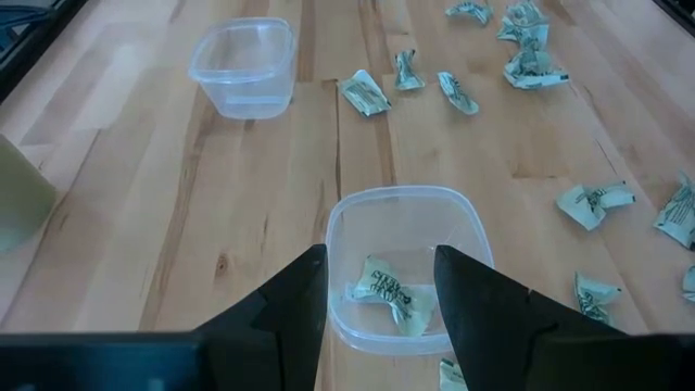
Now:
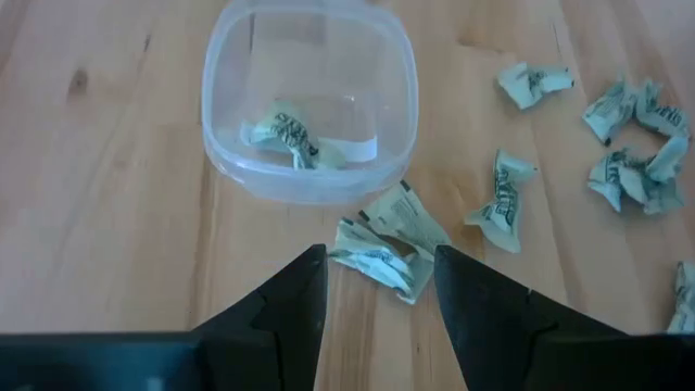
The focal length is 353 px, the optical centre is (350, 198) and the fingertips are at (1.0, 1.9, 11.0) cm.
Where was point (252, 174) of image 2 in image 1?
[365, 341]
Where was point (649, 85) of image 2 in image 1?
out of view
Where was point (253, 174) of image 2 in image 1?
[366, 341]
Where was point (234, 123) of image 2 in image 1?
[339, 284]
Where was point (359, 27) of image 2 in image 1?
[428, 199]
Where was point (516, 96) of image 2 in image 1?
[580, 218]
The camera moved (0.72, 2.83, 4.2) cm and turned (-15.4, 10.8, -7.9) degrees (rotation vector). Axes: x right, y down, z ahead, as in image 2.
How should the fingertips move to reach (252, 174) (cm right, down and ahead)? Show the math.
In image 1: (365, 341)
Lens distortion: small
Corrected for the turn = (365, 341) rotated by (15.4, -10.8, 7.9) degrees = (287, 237)
Disparity in y = 237 - 174 = 63 px
Pixels from centre = 237 - 198 = 39 px
Depth = (focal length · move down - pixels from centre · move ahead) / disparity = (353 · 2.83 - 39 · 4.2) / 63 = (998.99 - 163.8) / 63 = 835.19 / 63 = 13.3 cm
Right of the camera = (x - centre x) · depth / focal length = (252 - 350) · 13.3 / 353 = -3.7 cm
Down from the camera = (y - centre y) · depth / focal length = (174 - 198) · 13.3 / 353 = -0.9 cm
From the fingertips = (right, down, depth) - fingertips = (-3.7, -0.9, 13.3) - (1.0, 1.9, 11.0) = (-4.7, -2.8, 2.3) cm
If I closed now, would that point be between the fingertips? no
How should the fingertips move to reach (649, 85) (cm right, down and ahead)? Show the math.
In image 1: out of view, so can't triangulate
Estimated depth ≈ 23.4 cm
Right of the camera ≈ 20.1 cm
Down from the camera ≈ -7.6 cm
From the fingertips = (right, down, depth) - fingertips = (20.1, -7.6, 23.4) - (1.0, 1.9, 11.0) = (19.1, -9.5, 12.4) cm
If I closed now, would that point be between the fingertips? no
